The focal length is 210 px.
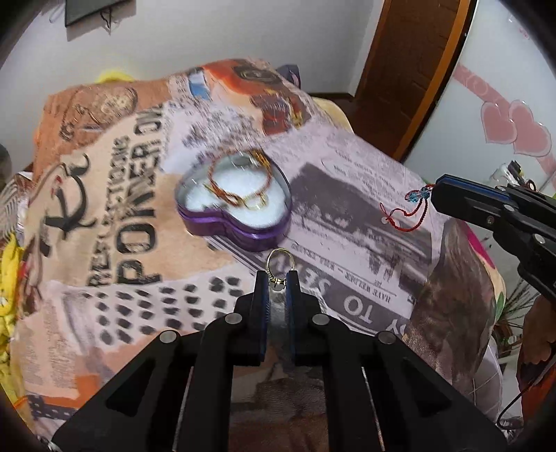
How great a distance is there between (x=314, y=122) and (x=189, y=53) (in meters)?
1.169

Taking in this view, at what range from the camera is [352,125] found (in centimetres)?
160.2

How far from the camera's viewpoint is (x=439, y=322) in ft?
0.460

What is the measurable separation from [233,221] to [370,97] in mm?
2145

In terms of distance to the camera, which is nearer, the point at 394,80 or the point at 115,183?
the point at 115,183

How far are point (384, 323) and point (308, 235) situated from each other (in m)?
0.102

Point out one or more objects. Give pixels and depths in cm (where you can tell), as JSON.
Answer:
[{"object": "wooden door", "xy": [410, 70], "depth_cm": 115.7}, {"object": "purple heart-shaped tin", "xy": [240, 229], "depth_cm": 16.2}, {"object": "gold ring", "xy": [280, 261]}]

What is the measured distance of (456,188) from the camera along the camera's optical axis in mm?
85

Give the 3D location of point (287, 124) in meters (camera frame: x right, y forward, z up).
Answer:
(0.015, 0.337, 0.170)

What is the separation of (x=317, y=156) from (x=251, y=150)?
9.1cm

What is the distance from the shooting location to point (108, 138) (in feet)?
0.686

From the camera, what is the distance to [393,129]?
1.601 m

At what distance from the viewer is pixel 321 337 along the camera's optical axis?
7.3cm

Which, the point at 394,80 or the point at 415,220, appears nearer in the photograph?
the point at 415,220

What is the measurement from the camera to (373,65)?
1.443 meters

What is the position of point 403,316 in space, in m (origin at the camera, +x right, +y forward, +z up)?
(0.104, 0.144, -0.077)

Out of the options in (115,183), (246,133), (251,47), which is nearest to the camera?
(115,183)

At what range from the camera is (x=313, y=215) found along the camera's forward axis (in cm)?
20.6
